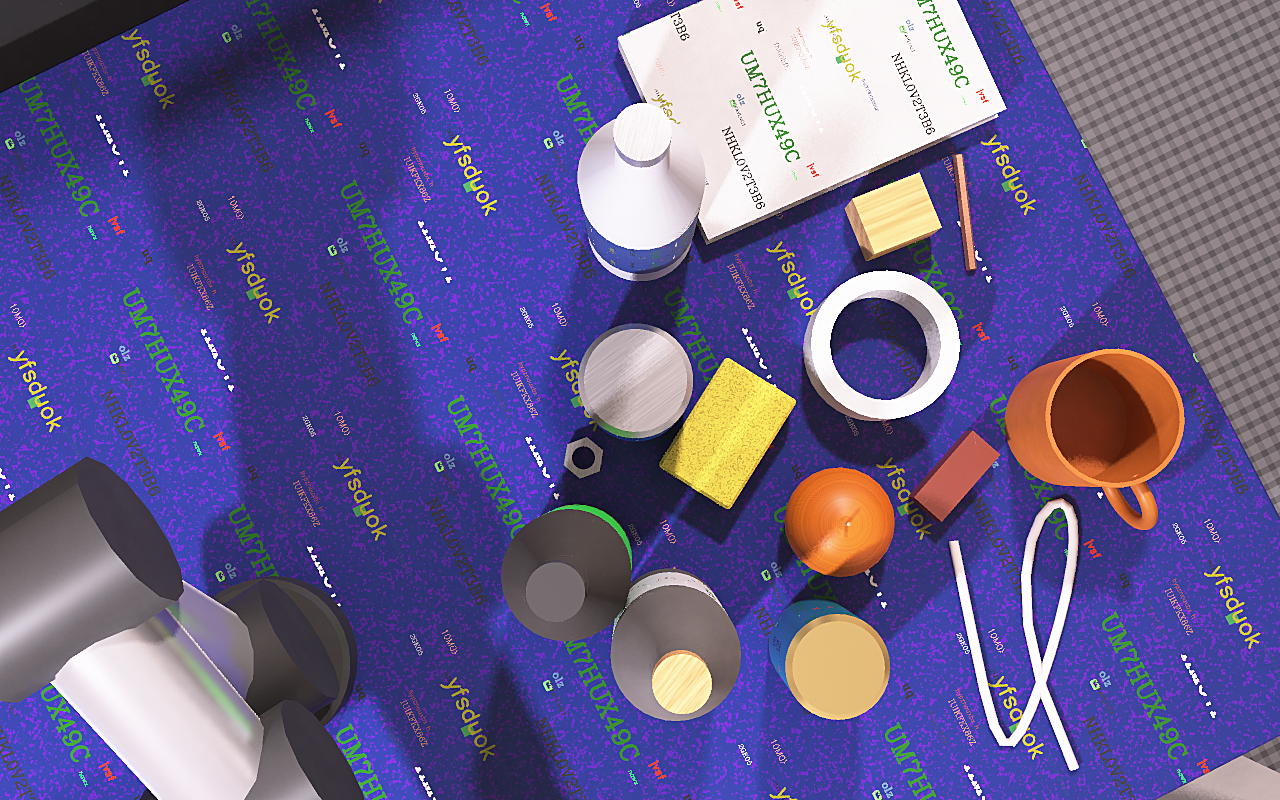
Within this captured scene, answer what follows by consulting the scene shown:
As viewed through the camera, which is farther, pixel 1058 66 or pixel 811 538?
pixel 1058 66

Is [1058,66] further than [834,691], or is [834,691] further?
[1058,66]

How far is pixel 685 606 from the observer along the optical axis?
0.836m

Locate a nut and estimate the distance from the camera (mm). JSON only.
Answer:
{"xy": [571, 451], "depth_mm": 1030}

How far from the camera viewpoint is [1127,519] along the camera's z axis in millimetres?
1000

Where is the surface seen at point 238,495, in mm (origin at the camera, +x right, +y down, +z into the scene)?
(-286, 68, 1042)

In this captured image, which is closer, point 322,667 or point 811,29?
point 322,667

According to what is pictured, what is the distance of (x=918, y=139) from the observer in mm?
1031

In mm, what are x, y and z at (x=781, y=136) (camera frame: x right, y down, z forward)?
(100, -185, 1031)

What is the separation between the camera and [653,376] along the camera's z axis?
93.6 centimetres

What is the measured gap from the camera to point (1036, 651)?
3.384 feet

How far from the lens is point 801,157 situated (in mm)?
1030

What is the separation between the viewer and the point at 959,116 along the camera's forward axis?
103.2 cm

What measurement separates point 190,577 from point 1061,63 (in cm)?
123.0

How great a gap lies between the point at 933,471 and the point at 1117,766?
0.246m

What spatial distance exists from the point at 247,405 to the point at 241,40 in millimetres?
264

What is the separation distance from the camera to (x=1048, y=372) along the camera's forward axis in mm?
983

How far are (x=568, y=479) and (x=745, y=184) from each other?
24.3 centimetres
